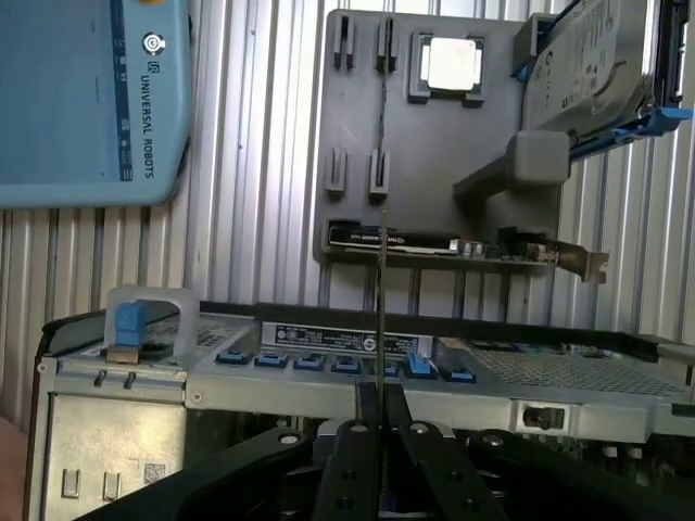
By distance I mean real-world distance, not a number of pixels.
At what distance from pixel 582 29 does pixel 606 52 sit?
0.131ft

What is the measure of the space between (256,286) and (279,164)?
10.8 centimetres

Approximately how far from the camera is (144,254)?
371mm

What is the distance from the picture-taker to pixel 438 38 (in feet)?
1.181

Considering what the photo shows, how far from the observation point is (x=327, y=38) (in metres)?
0.364

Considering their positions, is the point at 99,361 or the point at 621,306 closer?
the point at 99,361

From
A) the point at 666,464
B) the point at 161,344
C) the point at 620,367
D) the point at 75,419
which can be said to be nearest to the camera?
the point at 75,419

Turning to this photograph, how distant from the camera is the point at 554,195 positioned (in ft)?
1.200

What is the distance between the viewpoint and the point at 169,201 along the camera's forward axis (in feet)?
1.216

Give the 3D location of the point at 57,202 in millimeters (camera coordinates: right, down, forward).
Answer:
(-232, -51, 339)

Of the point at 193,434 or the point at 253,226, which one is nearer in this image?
the point at 193,434

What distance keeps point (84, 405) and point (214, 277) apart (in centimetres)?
17.8

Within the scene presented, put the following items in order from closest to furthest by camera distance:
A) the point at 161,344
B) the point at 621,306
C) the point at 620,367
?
the point at 161,344 < the point at 620,367 < the point at 621,306

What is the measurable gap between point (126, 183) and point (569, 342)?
0.387 metres

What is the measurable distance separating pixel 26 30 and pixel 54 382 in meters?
0.298

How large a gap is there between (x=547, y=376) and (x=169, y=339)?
0.737ft

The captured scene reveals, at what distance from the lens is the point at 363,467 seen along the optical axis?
0.087m

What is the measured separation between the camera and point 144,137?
0.335 metres

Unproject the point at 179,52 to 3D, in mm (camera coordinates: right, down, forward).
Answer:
(-131, -167, 331)

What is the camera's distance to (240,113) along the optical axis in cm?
37.0

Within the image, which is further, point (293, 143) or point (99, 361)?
point (293, 143)

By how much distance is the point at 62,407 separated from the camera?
20.4cm

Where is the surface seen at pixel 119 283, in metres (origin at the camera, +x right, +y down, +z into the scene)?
(-0.198, 0.016, 0.370)
